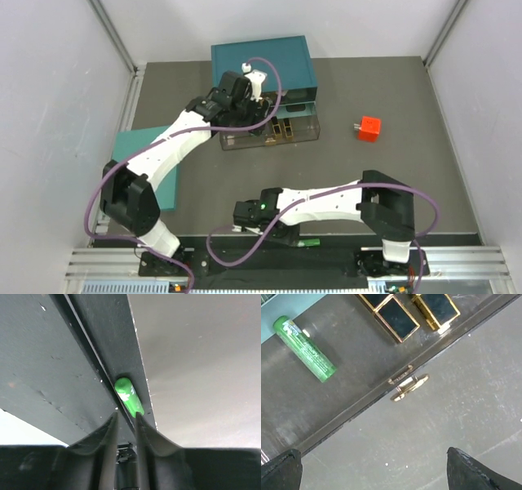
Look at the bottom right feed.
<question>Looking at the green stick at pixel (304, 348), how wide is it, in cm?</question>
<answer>about 1.8cm</answer>
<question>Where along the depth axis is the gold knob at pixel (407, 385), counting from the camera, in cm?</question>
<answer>about 26.1cm</answer>
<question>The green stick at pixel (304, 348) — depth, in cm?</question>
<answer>about 27.5cm</answer>
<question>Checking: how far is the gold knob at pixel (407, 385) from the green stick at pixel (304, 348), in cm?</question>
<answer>about 9.8cm</answer>
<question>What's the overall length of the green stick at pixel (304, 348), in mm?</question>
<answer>about 68mm</answer>
